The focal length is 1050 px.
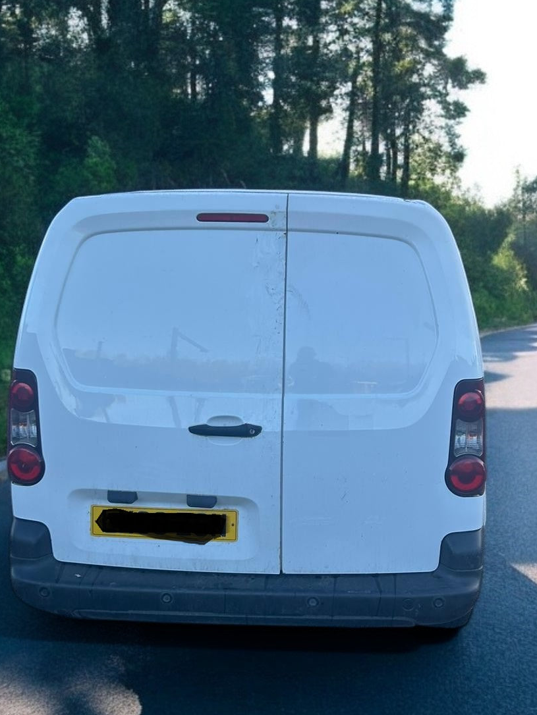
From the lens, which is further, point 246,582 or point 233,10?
point 233,10

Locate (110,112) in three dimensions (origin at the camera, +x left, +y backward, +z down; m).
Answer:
(4.38, -29.55, -6.81)

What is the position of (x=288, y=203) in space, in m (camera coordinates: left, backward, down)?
(-0.08, -4.01, -0.58)

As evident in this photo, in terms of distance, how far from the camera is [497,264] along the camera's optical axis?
7308 centimetres

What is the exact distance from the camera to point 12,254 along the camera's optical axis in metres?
19.2

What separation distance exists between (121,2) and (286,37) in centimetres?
986

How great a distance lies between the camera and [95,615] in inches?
159

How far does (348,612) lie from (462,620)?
29.1 inches

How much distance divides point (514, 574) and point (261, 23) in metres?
32.5

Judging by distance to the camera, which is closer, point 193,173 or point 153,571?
point 153,571

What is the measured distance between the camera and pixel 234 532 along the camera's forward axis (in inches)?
156

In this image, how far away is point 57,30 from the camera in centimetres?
2875

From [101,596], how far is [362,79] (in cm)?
4458

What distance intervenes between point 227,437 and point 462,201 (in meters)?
66.7

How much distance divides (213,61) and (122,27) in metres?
3.72

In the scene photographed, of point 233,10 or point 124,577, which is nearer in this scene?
point 124,577

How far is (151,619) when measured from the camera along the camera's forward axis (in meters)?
3.97

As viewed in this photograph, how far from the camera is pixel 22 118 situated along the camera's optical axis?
83.8ft

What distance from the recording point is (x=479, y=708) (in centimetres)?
405

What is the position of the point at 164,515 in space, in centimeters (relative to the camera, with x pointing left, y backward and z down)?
(40, -400, 60)

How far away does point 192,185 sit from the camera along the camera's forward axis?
1324 inches
